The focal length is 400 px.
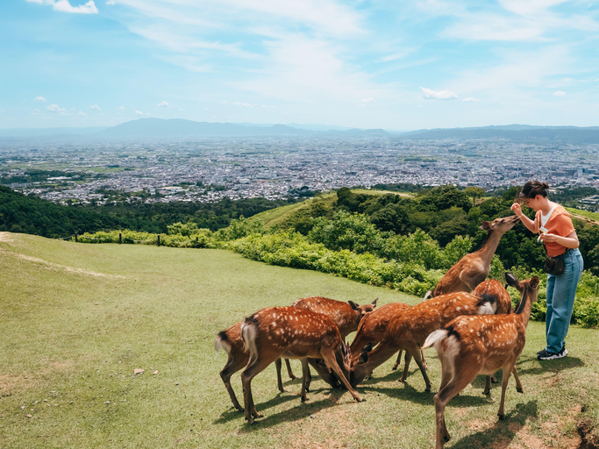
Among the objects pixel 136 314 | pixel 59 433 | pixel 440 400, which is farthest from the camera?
pixel 136 314

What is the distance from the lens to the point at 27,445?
5.12 meters

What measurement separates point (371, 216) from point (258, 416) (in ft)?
119

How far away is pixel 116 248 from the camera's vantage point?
1922 cm

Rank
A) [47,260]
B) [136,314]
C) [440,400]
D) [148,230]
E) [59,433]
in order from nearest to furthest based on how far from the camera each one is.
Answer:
1. [440,400]
2. [59,433]
3. [136,314]
4. [47,260]
5. [148,230]

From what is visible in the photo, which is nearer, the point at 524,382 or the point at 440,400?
the point at 440,400

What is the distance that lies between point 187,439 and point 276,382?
191 cm

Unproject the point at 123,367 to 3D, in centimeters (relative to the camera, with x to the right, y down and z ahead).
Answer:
(-314, 256, 725)

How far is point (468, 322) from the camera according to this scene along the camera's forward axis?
459 cm

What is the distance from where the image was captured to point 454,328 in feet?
14.6

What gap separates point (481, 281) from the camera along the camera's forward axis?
743cm

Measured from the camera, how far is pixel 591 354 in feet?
20.4

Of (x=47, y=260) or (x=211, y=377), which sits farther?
(x=47, y=260)

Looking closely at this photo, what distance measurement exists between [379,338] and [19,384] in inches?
226

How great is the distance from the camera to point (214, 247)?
23.0 meters

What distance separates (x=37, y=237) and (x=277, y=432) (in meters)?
15.9

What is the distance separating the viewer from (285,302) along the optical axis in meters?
11.3

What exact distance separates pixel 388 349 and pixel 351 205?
47.9m

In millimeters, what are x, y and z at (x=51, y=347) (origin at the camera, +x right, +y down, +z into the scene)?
(-4776, 2377, 7852)

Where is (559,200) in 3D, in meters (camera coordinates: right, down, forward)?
(46.08, -4.25, 70.41)

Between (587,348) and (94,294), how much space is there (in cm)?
1138

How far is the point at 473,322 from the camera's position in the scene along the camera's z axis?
15.1ft
